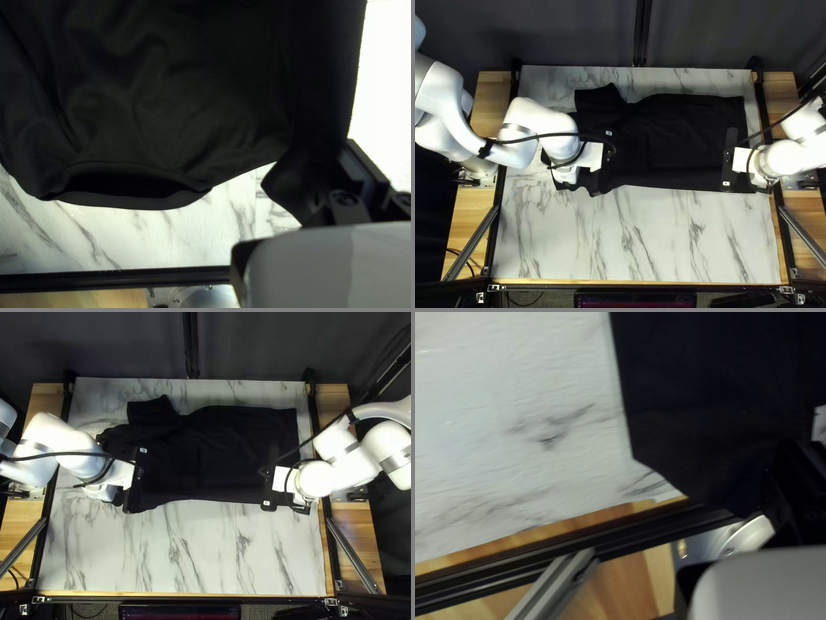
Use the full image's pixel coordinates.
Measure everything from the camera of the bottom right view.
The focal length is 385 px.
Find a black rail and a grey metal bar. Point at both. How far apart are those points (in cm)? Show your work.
Black rail: pixel (631, 534), depth ≈ 27.8 cm
Grey metal bar: pixel (543, 603), depth ≈ 24.5 cm
Gap across the image ≈ 6.7 cm
Depth gap = 27.8 - 24.5 = 3.3 cm
Distance = √(gap across the image² + depth gap²) = √(6.7² + 3.3²) = 7.5 cm
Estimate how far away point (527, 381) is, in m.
0.20
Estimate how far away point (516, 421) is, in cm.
21.3
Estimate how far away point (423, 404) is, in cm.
19.5
